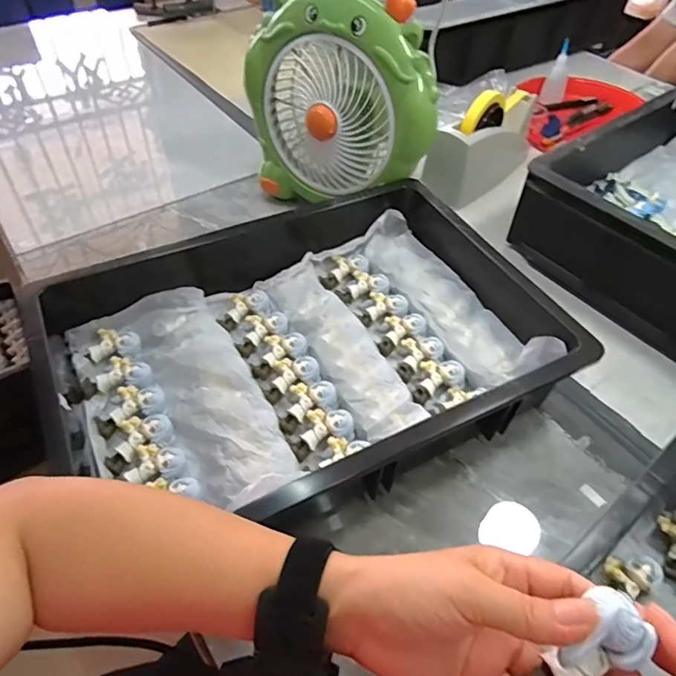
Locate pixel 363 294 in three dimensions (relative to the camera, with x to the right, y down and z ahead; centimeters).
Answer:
(2.9, -4.9, 57.9)

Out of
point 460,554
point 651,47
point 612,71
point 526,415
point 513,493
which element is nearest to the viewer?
point 460,554

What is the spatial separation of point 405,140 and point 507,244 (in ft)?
0.68

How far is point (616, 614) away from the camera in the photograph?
229 mm

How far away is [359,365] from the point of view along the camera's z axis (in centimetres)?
50.2

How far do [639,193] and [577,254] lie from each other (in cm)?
16.8

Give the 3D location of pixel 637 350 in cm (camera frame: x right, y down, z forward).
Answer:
(36.2, 1.5, 61.5)

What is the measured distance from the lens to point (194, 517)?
309 millimetres

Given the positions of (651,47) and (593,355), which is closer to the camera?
(593,355)

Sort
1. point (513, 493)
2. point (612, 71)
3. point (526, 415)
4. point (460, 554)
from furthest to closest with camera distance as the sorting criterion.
point (612, 71), point (526, 415), point (513, 493), point (460, 554)

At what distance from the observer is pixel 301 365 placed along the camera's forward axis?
0.50 metres

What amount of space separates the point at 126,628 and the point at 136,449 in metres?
0.18

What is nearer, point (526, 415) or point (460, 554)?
point (460, 554)

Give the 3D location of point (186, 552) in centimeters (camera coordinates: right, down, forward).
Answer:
(-9.0, 12.7, 30.3)

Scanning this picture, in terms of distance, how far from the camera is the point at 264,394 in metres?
0.49

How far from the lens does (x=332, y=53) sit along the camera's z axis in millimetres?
579

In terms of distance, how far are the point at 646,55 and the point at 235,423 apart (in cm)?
134.3

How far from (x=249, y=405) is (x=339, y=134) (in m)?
0.35

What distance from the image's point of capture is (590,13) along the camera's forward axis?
3.236 feet

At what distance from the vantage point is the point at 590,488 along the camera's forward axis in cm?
46.0

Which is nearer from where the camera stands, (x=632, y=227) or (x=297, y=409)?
(x=297, y=409)

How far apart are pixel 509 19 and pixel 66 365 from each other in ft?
3.13

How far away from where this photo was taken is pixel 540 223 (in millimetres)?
618
